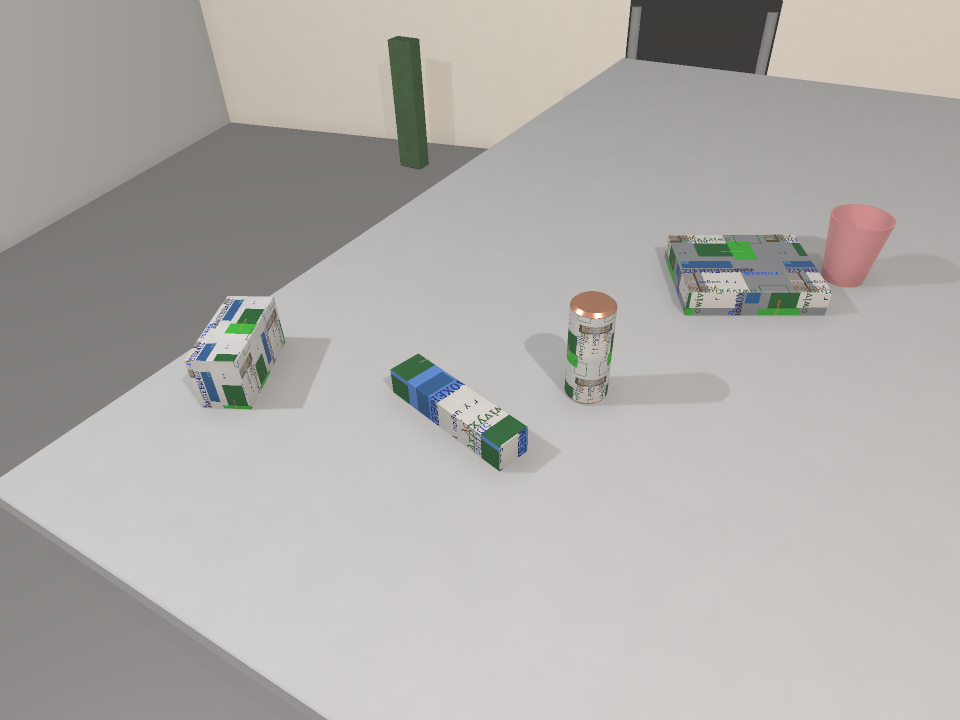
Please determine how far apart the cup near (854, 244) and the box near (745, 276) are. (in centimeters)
Approximately 15.8 cm

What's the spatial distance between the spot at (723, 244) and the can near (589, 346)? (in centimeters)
Approximately 40.7 cm

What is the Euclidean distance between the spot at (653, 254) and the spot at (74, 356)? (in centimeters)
Approximately 184.1 cm

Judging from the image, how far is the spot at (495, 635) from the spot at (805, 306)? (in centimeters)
Approximately 65.0 cm

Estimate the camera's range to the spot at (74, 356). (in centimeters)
Approximately 211.0 cm

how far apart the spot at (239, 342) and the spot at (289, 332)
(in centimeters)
Approximately 14.8 cm

